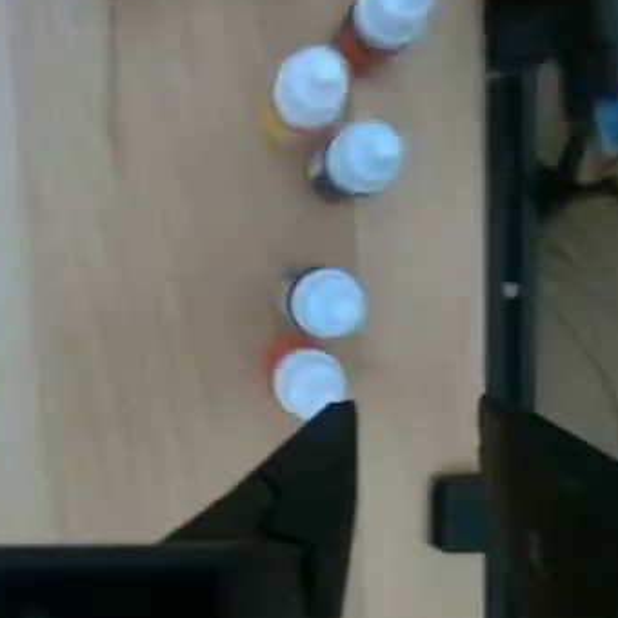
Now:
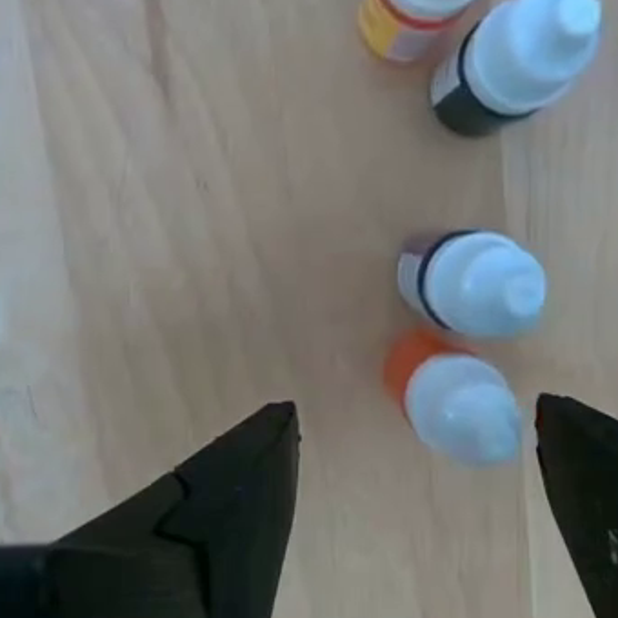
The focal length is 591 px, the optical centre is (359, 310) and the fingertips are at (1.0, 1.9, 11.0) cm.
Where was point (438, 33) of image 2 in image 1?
[310, 137]
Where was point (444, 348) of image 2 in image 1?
[302, 344]
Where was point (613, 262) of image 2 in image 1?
[422, 295]
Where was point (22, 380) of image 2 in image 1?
out of view
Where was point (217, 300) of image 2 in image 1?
[142, 304]
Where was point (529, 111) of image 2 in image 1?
[366, 193]
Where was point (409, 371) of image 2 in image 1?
[278, 359]
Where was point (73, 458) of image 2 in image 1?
[19, 419]
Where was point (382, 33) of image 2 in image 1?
[276, 131]
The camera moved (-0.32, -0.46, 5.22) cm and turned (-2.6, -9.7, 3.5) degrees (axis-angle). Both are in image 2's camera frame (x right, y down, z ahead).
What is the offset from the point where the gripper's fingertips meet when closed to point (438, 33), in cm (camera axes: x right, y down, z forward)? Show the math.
Same point in image 1: (310, 137)
Lens distortion: small
With the camera's turn undone = (310, 137) rotated by (2.6, 9.7, -3.5) degrees = (399, 108)
Disparity in y = 108 - 33 = 75 px
Pixels from centre = 108 - 310 = -202 px
Depth = (focal length * move down - pixels from centre * move ahead) / disparity = (591 * (-0.46) - (-202) * 5.22) / 75 = (-271.86 - (-1054.44)) / 75 = 782.58 / 75 = 10.4 cm
Right of the camera = (x - centre x) * depth / focal length = (438 - 359) * 10.4 / 591 = 1.4 cm
Down from the camera = (y - centre y) * depth / focal length = (33 - 310) * 10.4 / 591 = -4.9 cm
From the fingertips = (right, down, depth) - fingertips = (1.4, -4.9, 10.4) - (1.0, 1.9, 11.0) = (0.4, -6.8, -0.6) cm
Would closing now pinch that exact spot? no
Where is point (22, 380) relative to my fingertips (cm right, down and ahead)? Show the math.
Same point in image 1: out of view, so can't triangulate
Depth ~ 12.1 cm
Right of the camera = (x - centre x) * depth / focal length = (22 - 359) * 12.1 / 591 = -6.9 cm
Down from the camera = (y - centre y) * depth / focal length = (380 - 310) * 12.1 / 591 = 1.4 cm
From the fingertips = (right, down, depth) - fingertips = (-6.9, 1.4, 12.1) - (1.0, 1.9, 11.0) = (-7.9, -0.5, 1.1) cm
Would closing now pinch that exact spot? no
